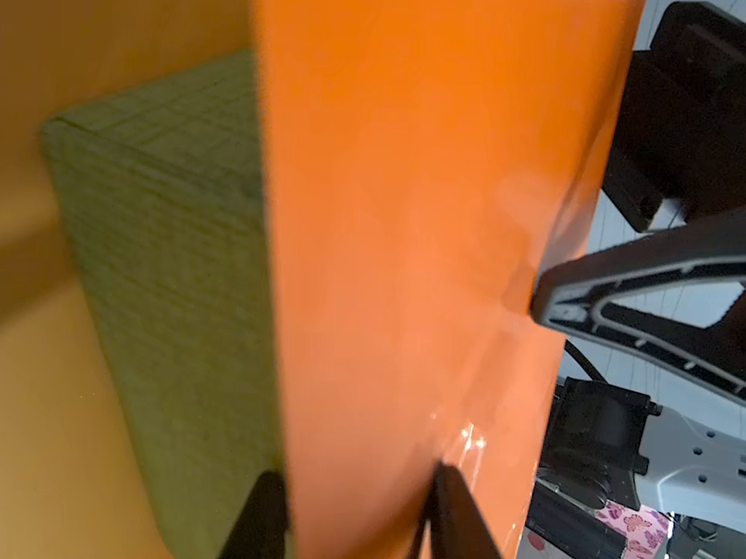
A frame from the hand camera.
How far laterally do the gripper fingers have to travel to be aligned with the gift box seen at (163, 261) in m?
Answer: Roughly 0.031 m to the left for the gift box seen at (163, 261).
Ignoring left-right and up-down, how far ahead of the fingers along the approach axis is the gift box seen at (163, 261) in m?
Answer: 0.010 m more.
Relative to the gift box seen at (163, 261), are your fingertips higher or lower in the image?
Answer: In the image, the fingertips appear lower than the gift box seen at (163, 261).
